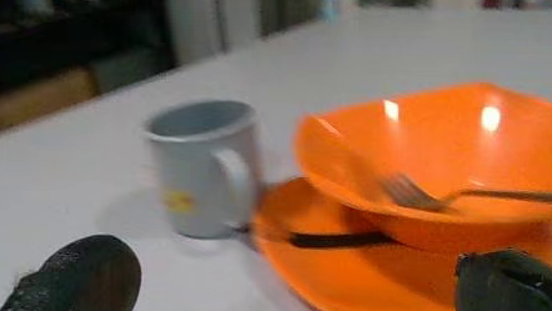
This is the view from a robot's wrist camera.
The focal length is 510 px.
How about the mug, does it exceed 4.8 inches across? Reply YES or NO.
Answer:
NO
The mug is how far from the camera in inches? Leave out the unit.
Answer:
12.8
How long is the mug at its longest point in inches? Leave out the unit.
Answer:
4.1
